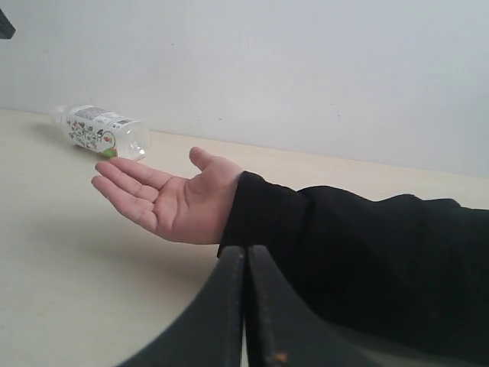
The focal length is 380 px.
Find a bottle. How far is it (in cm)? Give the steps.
Position in the image: (111, 134)
Endpoints: (93, 150), (106, 110)
Size in the image = √((106 − 93)² + (150 − 110)²) = 42 px
Real size ≈ 6.8 cm
Distance from the camera = focal length × real size / size in the image = 380 × 6.8 / 42 = 61.5 cm
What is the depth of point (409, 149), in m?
0.68
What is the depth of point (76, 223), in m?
0.45
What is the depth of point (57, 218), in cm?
45.5
